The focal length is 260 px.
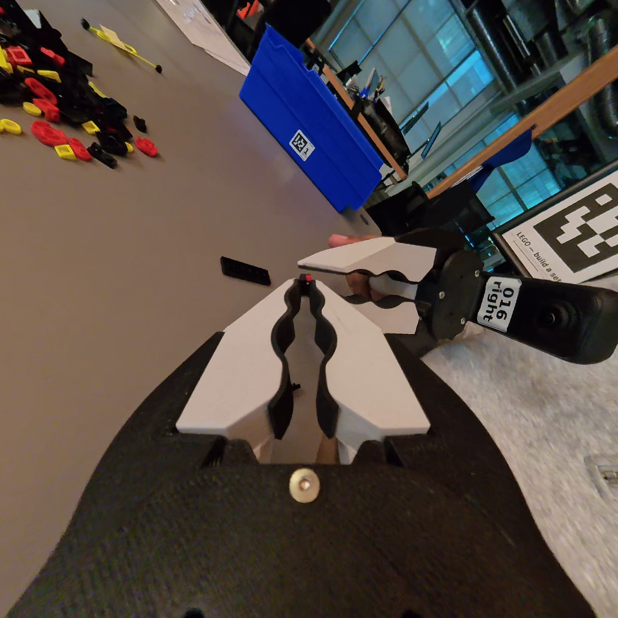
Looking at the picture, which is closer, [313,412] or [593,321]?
[593,321]

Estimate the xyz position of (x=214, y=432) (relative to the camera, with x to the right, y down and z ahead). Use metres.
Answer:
(-0.023, 0.030, 0.063)

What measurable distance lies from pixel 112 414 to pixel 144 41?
0.435 metres

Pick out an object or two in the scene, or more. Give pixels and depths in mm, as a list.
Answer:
- glossy blue plastic bin (311,123): 440 mm
- smooth grey-brown bench (150,234): 183 mm
- flat black studded plate (245,271): 228 mm

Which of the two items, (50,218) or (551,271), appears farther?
(551,271)

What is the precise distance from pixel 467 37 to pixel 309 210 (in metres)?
7.417

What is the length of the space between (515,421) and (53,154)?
37.3 centimetres

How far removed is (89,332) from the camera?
0.129 meters

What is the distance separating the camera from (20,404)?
0.102m

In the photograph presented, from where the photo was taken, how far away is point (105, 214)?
167 millimetres

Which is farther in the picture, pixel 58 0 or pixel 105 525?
pixel 58 0

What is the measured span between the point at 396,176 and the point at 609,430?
1.804m

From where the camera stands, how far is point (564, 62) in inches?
114.62

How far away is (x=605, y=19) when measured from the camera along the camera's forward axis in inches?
94.57

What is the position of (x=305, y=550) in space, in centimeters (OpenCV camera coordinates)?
(0.0, 3.9, 4.2)

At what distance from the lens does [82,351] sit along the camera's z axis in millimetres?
124

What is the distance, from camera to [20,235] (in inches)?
5.09

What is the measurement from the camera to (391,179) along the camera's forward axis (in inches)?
65.09
